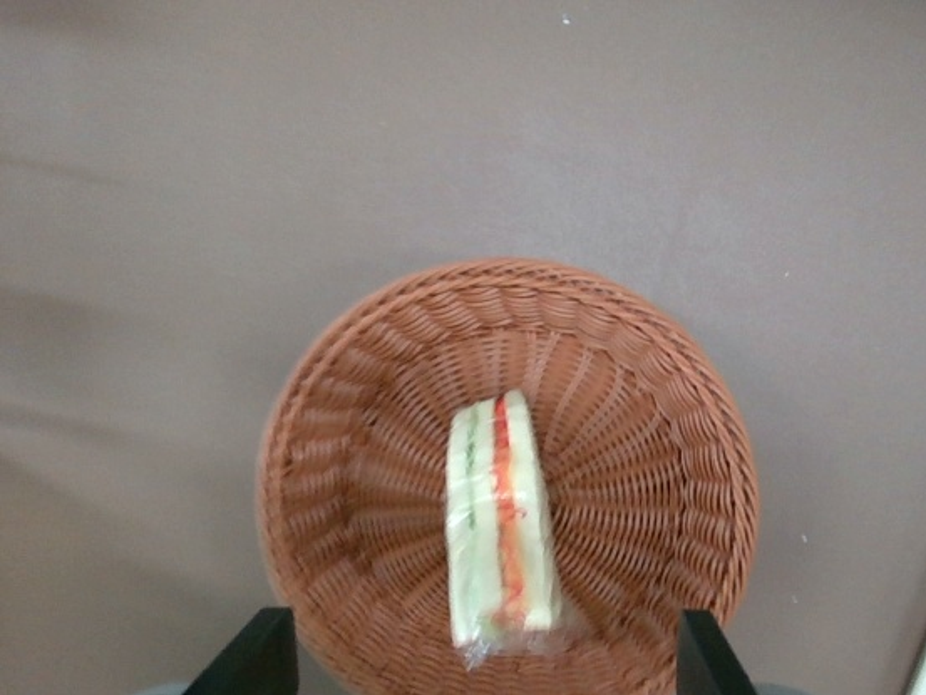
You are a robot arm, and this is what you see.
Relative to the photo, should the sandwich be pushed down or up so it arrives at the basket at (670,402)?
Up.

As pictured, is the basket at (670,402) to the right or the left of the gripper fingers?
Right.

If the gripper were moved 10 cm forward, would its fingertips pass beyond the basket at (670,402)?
No.

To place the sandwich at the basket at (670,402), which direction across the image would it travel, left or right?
Right.

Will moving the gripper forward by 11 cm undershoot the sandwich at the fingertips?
Yes.

